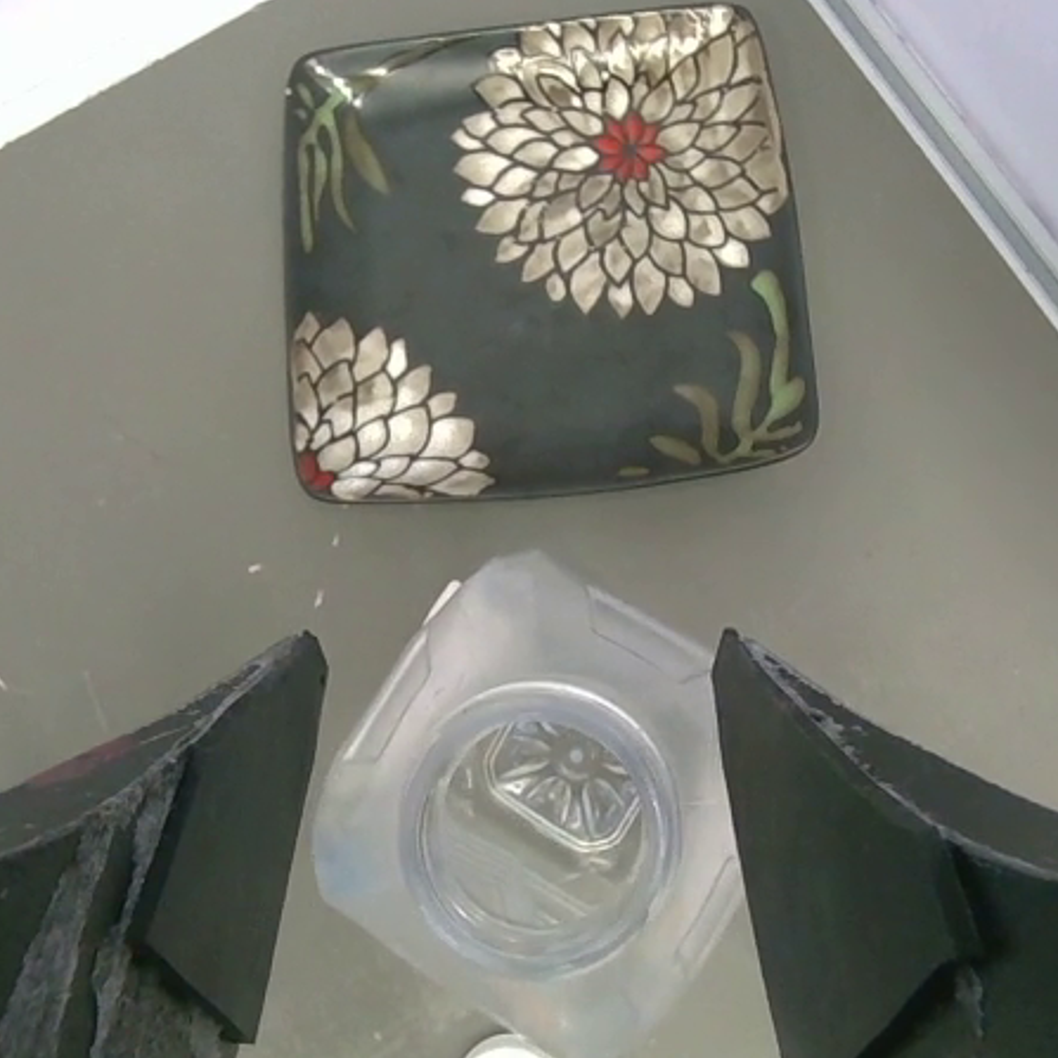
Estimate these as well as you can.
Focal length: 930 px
[request] I'd like to know the width of the dark flowered dish.
[reply] about 19.8 cm
[request] Give the depth of the dark flowered dish relative to the camera.
[reply] about 36.6 cm
